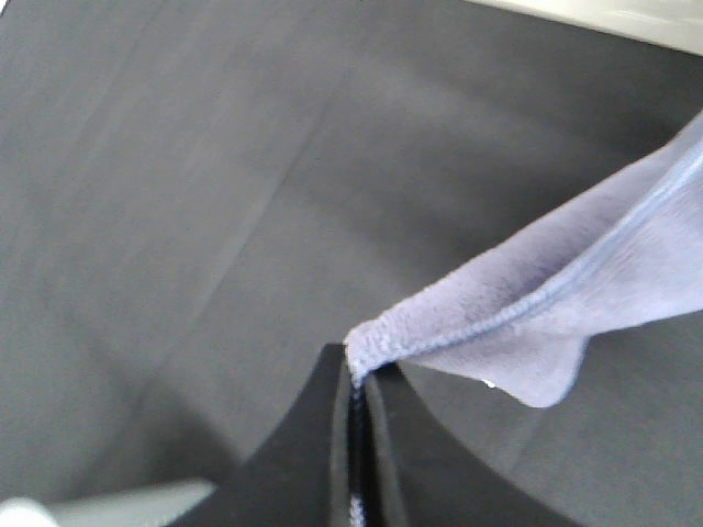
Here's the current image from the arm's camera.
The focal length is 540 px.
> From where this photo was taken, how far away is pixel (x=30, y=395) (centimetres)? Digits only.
64.6
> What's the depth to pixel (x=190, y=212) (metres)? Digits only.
0.609
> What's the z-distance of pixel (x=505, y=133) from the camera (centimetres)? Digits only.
48.2
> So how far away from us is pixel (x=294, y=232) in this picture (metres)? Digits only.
0.548
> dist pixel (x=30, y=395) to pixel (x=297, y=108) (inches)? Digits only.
18.2
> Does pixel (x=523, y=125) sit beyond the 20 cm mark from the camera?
yes
